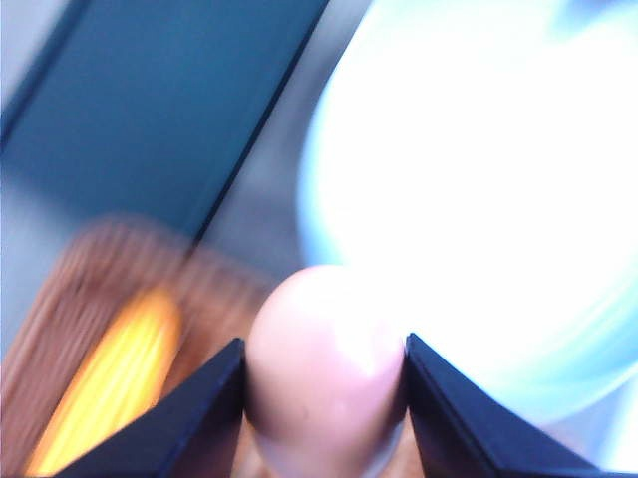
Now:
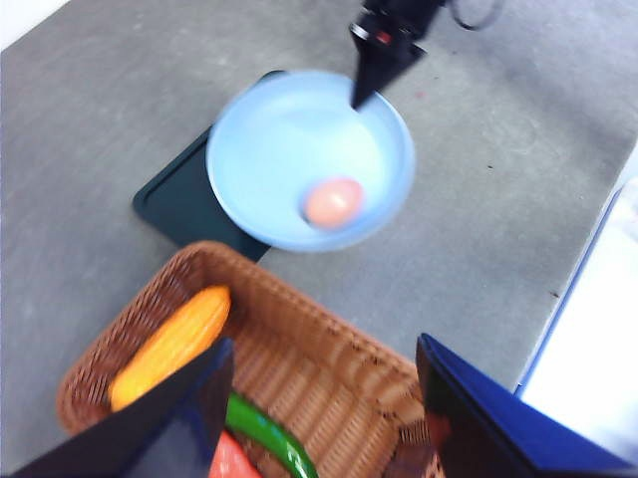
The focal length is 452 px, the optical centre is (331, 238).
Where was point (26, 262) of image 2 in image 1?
out of view
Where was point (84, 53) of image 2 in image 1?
out of view
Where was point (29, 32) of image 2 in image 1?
out of view
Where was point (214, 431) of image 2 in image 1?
on the gripper
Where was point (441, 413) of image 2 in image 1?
on the gripper
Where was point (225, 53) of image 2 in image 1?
out of view
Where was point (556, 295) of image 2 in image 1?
out of view
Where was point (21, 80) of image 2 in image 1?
out of view
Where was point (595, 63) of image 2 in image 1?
out of view
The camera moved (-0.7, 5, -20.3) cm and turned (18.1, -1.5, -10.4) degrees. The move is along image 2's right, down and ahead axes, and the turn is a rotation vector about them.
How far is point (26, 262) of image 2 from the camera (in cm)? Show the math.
Same point in image 1: out of view, so can't triangulate
Estimated depth ~ 50.3 cm
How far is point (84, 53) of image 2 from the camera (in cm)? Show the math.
Same point in image 1: out of view, so can't triangulate
Estimated depth ~ 65.0 cm
